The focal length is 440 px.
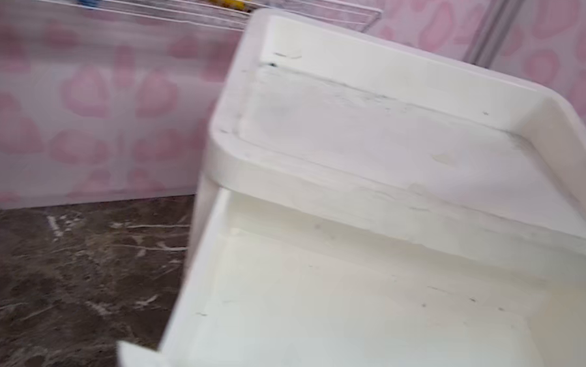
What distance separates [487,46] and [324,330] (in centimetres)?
66.7

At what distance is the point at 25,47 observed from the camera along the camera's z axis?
0.45 metres

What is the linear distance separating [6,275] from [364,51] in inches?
15.75

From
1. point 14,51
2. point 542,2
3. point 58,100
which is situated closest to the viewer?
point 14,51

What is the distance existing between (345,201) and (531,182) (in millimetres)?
163

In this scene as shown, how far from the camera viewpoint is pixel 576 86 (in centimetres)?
72.3

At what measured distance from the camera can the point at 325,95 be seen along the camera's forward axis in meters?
0.34

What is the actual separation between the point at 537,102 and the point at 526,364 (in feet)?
0.66

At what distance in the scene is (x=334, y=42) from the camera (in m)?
0.36

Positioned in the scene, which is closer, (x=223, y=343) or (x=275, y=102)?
(x=223, y=343)

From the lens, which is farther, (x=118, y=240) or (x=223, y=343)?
(x=118, y=240)

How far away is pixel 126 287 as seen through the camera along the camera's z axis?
0.45 meters

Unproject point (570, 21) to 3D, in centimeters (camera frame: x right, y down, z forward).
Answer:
(40.9, -22.1, 72.9)

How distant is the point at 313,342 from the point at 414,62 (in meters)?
0.23

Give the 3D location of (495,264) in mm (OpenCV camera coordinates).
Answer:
(109, 42, 249)

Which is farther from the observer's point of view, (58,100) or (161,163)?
(161,163)

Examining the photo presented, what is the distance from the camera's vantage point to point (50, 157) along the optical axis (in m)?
0.51

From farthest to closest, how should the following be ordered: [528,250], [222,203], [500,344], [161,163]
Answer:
[161,163]
[500,344]
[528,250]
[222,203]

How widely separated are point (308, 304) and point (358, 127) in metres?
0.12

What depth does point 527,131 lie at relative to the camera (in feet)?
1.28

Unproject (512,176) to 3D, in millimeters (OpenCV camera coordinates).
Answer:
(150, -2, 324)

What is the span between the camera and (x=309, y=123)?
0.30 m

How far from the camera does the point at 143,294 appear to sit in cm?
45.0
